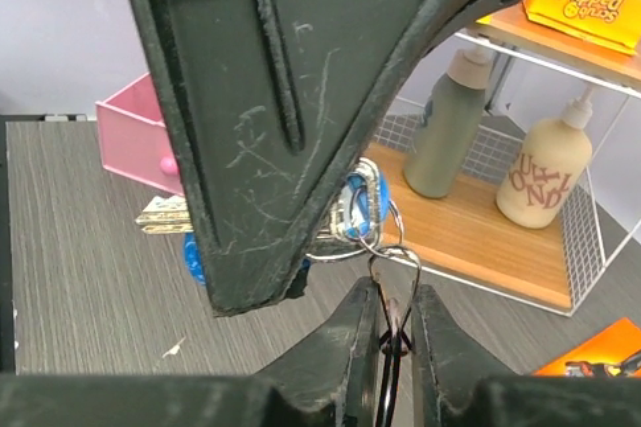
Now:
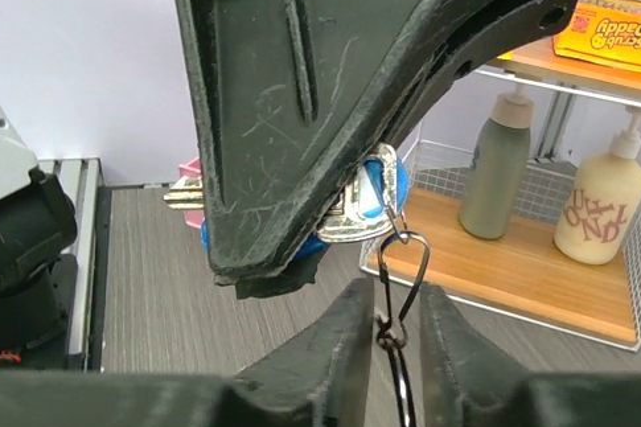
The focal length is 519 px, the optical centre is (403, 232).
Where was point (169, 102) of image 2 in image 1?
[76, 19]
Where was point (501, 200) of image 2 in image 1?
[450, 160]
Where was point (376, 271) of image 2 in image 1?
hidden
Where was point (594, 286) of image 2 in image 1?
[533, 250]
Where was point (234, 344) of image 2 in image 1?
[171, 311]
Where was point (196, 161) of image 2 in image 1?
[115, 98]
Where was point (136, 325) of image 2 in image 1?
[54, 290]
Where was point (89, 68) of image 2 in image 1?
out of view
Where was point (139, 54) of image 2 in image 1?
out of view
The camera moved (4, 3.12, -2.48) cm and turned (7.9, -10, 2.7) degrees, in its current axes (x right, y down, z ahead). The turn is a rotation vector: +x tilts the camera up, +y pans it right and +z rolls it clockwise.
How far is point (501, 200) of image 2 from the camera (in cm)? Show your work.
Same point in image 1: (450, 160)
Lens distortion: small
Without the rotation = (450, 160) rotated by (-7.9, 10, -2.7) degrees = (541, 227)
Shift in x = 541 - 501 = 40 px
Pixels from centre = 541 - 403 = 138 px
Depth = (focal length * move right - pixels from centre * move ahead) / shift = (519 * 4 - 138 * (-2.48)) / 40 = (2076 - (-342.24)) / 40 = 2418.24 / 40 = 60.5 cm
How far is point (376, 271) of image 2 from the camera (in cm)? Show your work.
Same point in image 1: hidden, so can't triangulate
Depth ≈ 55.7 cm
